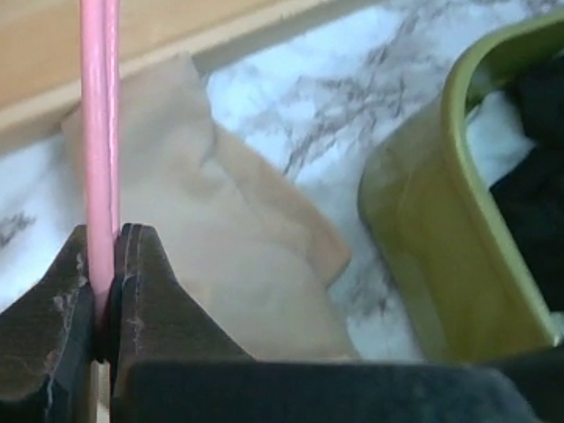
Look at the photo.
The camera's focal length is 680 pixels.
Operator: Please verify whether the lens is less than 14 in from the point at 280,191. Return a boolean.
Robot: False
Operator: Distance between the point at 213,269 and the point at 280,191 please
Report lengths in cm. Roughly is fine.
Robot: 9 cm.
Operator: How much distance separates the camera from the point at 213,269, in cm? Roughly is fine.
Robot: 45 cm.
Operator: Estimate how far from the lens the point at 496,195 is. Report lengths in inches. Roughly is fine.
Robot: 21 in.
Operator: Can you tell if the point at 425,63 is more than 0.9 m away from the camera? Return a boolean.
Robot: False
